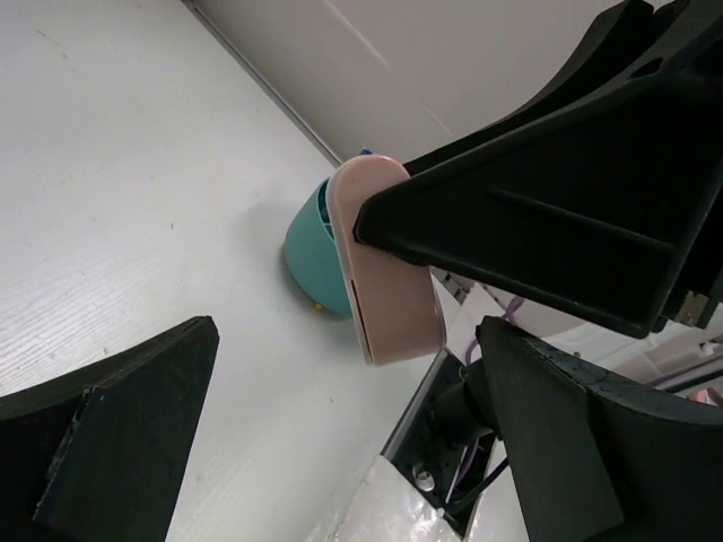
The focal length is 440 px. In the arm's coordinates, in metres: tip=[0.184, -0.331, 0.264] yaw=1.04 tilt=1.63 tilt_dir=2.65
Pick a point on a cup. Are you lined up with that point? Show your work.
Cup: pixel (307, 256)
Going straight down, the gripper lands at: (347, 325)
Gap right in the image ≈ 0.073 m, after correcting for the viewing angle (in raw pixels, the point is left of the landing spot)
Gap up in the image ≈ 0.245 m
Image right, in the arm's axes = (cos(yaw), sin(yaw)) = (cos(1.04), sin(1.04)) = (0.506, 0.862)
Image up, in the arm's axes = (-sin(yaw), cos(yaw)) = (-0.862, 0.506)
Move = gap right · image right + gap up · image up = 0.073 · (0.506, 0.862) + 0.245 · (-0.862, 0.506) = (-0.174, 0.187) m
Goal = tip + move = (0.184, -0.331) + (-0.174, 0.187) = (0.010, -0.144) m
Distance to move = √((-0.174)² + 0.187²) = 0.255 m
Lined up (within 0.02 m)? 0.255 ≥ 0.02, so no
